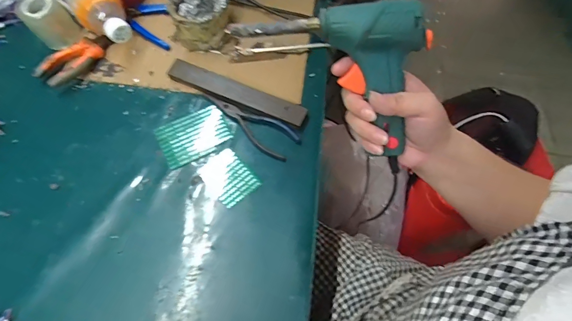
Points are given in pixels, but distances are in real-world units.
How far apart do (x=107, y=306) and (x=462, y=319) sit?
353 mm

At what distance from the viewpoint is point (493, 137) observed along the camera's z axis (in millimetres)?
784

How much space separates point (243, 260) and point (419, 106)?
0.257 metres

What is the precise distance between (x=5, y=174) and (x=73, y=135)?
3.69 inches

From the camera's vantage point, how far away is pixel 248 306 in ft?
1.273

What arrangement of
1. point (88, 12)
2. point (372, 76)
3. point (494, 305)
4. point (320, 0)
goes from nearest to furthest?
point (494, 305) → point (372, 76) → point (88, 12) → point (320, 0)

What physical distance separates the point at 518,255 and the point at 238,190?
30.5 cm

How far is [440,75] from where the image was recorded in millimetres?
1525

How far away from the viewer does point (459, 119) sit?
843 millimetres

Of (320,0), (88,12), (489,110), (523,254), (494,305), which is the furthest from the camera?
(489,110)

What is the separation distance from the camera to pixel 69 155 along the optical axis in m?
0.469

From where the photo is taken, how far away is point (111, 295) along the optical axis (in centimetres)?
38.6

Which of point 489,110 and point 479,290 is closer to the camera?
point 479,290

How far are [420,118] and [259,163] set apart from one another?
8.64 inches

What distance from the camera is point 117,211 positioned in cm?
43.3

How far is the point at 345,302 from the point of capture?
0.478m

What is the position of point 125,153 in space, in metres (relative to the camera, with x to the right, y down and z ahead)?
(-0.218, -0.010, 0.467)

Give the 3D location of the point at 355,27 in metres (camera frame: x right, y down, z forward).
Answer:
(0.060, -0.116, 0.299)

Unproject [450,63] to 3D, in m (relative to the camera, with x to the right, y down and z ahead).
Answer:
(0.721, -0.427, 1.511)

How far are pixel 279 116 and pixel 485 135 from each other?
1.890 feet

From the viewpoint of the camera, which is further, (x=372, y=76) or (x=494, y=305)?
(x=372, y=76)

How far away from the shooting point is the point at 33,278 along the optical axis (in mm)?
396

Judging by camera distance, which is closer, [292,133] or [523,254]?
[523,254]
